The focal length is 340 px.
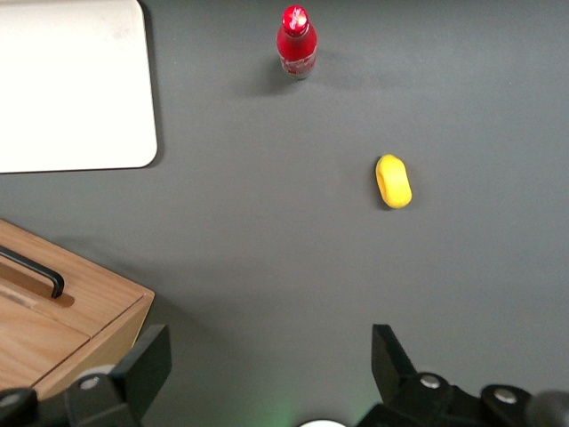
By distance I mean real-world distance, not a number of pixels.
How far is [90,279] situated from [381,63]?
0.59 meters

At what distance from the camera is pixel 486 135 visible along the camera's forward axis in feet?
1.81

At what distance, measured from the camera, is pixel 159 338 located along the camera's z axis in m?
0.13

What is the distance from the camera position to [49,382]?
0.39m

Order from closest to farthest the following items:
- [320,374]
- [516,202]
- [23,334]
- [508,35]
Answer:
[23,334] → [508,35] → [516,202] → [320,374]

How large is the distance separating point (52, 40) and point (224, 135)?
30.8cm

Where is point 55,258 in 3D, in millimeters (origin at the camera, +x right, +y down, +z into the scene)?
(-392, 75, 571)

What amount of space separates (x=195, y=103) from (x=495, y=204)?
0.53m

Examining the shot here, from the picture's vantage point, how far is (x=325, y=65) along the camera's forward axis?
53.7cm

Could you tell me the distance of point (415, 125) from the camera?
1.807 feet

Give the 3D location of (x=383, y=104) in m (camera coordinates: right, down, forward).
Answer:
(0.152, -0.175, 0.546)

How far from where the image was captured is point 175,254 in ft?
1.98

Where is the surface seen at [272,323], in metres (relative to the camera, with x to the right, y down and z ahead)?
(-0.029, 0.199, 0.624)

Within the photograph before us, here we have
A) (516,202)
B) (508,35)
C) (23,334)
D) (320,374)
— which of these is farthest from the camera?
(320,374)

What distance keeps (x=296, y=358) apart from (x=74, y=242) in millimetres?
454

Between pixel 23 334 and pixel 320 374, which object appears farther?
pixel 320 374

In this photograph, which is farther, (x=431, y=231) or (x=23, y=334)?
(x=431, y=231)

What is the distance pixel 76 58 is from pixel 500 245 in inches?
30.24

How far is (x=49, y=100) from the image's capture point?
55.7cm

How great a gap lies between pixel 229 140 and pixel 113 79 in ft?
0.69

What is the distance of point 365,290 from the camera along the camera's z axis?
607mm

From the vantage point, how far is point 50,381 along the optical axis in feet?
1.27

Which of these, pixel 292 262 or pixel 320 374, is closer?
pixel 292 262
